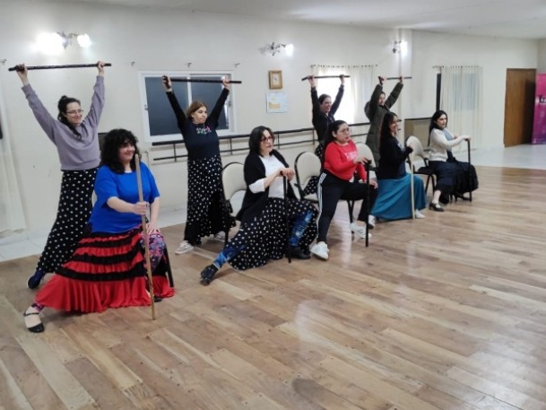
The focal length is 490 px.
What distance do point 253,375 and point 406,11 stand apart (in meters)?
5.88

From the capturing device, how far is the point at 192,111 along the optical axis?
4108 mm

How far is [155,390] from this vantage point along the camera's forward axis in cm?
219

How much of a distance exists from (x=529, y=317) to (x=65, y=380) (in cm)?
245

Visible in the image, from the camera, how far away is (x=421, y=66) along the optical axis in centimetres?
902

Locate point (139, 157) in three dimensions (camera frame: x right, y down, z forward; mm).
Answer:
(-793, -282, 2921)

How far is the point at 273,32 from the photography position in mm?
6688

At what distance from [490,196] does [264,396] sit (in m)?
4.83

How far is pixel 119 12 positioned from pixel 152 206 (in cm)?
314

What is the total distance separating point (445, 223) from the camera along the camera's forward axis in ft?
15.8

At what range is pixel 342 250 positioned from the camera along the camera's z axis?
413cm

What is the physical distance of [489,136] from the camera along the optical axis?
10.9m

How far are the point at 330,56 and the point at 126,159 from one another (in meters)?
5.15

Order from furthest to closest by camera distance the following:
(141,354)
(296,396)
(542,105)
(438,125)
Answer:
(542,105), (438,125), (141,354), (296,396)

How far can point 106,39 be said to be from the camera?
5267 mm

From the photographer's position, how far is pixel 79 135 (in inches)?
135

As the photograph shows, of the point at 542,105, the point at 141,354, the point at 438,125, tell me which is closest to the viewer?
the point at 141,354

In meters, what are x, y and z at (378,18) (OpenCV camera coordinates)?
(1.54, -2.71, 7.18)

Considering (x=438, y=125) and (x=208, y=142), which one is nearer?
(x=208, y=142)

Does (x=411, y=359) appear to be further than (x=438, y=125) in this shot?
No

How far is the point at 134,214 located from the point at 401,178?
2.96 m

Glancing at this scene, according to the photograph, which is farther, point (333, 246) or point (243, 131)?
point (243, 131)

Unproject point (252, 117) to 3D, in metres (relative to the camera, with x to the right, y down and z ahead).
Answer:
(-0.28, -1.17, 6.58)
